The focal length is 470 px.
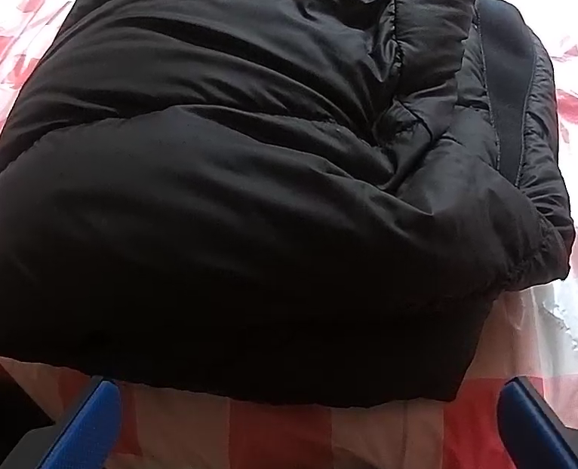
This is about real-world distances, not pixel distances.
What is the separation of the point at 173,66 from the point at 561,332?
25.1cm

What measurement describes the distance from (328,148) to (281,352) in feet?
0.319

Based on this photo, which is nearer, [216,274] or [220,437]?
[216,274]

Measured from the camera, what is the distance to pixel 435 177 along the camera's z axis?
0.186 metres

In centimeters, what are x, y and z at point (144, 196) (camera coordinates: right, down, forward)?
(-5.1, -1.4, 15.9)

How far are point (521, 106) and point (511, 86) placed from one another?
1.8 centimetres

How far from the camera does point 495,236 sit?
7.36 inches

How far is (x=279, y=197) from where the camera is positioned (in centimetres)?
15.9

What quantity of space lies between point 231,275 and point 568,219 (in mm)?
179

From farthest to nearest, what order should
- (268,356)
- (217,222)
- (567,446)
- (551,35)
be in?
(551,35)
(268,356)
(217,222)
(567,446)

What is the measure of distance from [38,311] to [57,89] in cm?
10.1

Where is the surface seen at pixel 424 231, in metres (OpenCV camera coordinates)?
(0.051, -0.001, 0.173)

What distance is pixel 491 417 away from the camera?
22.4cm

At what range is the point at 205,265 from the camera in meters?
0.161

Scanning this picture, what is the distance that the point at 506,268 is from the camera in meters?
0.192

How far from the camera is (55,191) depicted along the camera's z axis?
168 mm

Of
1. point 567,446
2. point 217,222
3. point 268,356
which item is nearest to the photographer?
point 567,446

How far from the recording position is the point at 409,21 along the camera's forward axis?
213 millimetres

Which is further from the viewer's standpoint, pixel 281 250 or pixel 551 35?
pixel 551 35

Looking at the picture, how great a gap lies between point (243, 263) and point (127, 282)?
0.147 ft

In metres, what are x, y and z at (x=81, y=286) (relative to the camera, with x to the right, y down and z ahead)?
(-0.081, 0.020, 0.169)

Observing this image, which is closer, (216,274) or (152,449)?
(216,274)

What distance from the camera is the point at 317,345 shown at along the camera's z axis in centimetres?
21.5
